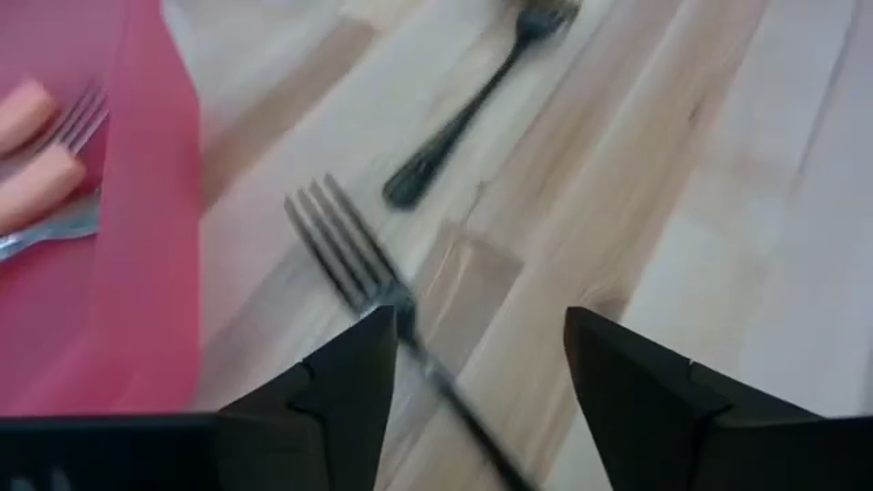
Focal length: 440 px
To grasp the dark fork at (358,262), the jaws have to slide left.
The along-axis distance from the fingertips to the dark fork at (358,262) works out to 0.076 m.
